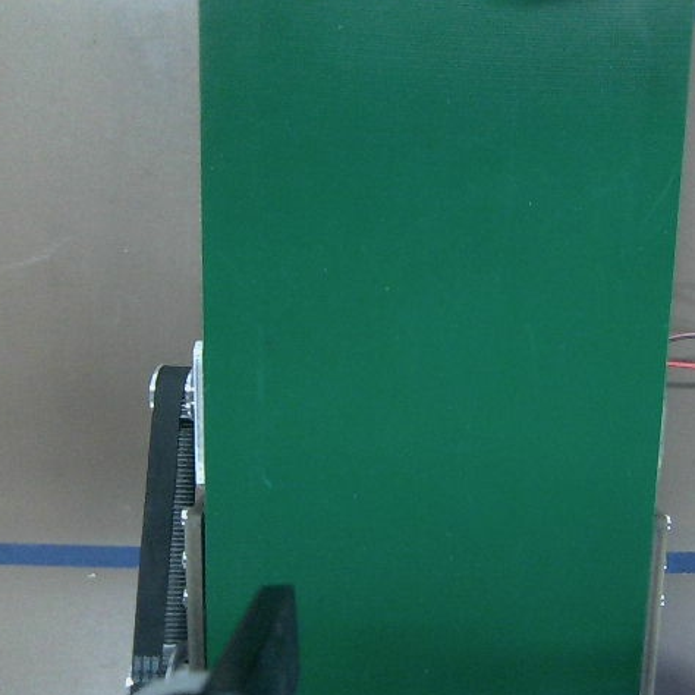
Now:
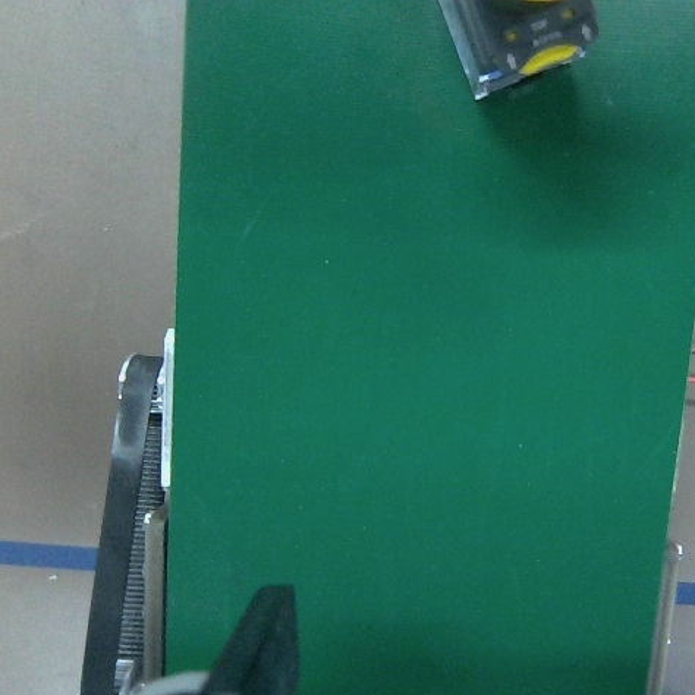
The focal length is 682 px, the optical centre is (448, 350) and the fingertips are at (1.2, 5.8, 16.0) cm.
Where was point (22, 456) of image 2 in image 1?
[58, 465]
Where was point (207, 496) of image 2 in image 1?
[239, 492]
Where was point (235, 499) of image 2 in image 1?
[264, 495]
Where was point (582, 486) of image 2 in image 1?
[575, 471]
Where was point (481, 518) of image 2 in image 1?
[485, 510]
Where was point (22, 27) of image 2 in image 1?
[39, 65]
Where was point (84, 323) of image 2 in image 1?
[110, 338]
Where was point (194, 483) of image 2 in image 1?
[226, 480]
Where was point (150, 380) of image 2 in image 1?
[178, 388]
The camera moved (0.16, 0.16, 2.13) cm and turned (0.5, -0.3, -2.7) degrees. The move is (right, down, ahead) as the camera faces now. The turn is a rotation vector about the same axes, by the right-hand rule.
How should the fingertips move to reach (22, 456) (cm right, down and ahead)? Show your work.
Same point in image 1: (58, 465)
Lens distortion: small
Corrected for the turn = (58, 465) rotated by (-0.5, 0.3, 2.7) degrees = (57, 452)
Parallax in x = 57 − 22 = 35 px
Pixels from centre = 57 − 448 = -391 px
Depth = (focal length × move right − pixels from centre × move ahead) / parallax = (682 × 0.16 − (-391) × 2.13) / 35 = (109.12 − (-832.83)) / 35 = 941.95 / 35 = 26.9 cm
Right of the camera = (x − centre x) × depth / focal length = (22 − 448) × 26.9 / 682 = -16.8 cm
Down from the camera = (y − centre y) × depth / focal length = (456 − 350) × 26.9 / 682 = 4.2 cm
Offset = (right, down, depth) − fingertips = (-16.8, 4.2, 26.9) − (1.2, 5.8, 16.0) = (-18.0, -1.6, 10.9) cm
Is that point where the fingertips would close? no
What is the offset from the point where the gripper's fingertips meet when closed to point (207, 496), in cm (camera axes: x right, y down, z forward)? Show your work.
Same point in image 1: (239, 492)
Lens distortion: small
Corrected for the turn = (239, 492) rotated by (-0.5, 0.3, 2.7) degrees = (236, 488)
Parallax in x = 236 − 207 = 29 px
Pixels from centre = 236 − 448 = -212 px
Depth = (focal length × move right − pixels from centre × move ahead) / parallax = (682 × 0.16 − (-212) × 2.13) / 29 = (109.12 − (-451.56)) / 29 = 560.68 / 29 = 19.3 cm
Right of the camera = (x − centre x) × depth / focal length = (207 − 448) × 19.3 / 682 = -6.8 cm
Down from the camera = (y − centre y) × depth / focal length = (496 − 350) × 19.3 / 682 = 4.1 cm
Offset = (right, down, depth) − fingertips = (-6.8, 4.1, 19.3) − (1.2, 5.8, 16.0) = (-8.0, -1.7, 3.3) cm
Is that point where the fingertips would close? no
